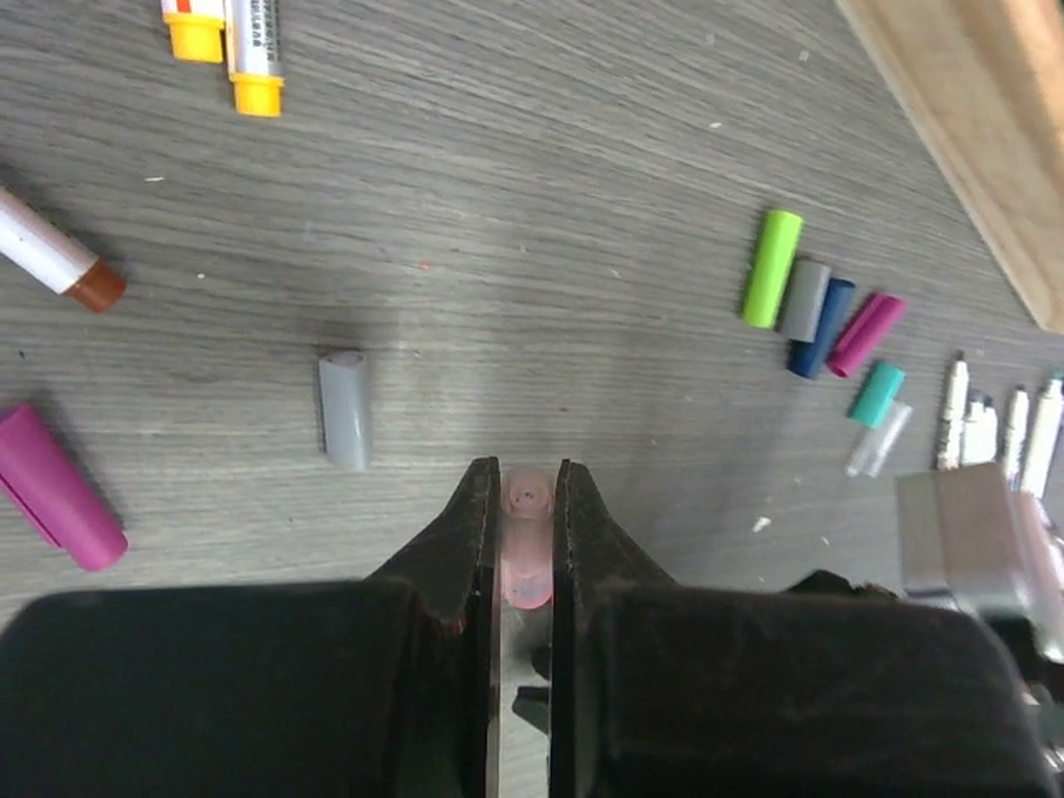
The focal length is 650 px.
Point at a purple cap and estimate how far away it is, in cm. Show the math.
Position in the image: (42, 481)
Edge pixels: (24, 511), (77, 472)
Size in pixels = √((77 − 24)² + (511 − 472)²) = 66 px
Physical size ≈ 1.4 cm
Depth = focal length × physical size ÷ size in pixels = 650 × 1.4 ÷ 66 = 13.8 cm
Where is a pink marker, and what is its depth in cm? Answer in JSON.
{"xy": [526, 527], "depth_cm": 11.4}
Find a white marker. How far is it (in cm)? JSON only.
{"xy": [1021, 406], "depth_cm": 39.6}
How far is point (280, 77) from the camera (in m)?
0.13
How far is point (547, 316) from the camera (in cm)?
20.0
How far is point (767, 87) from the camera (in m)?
0.21
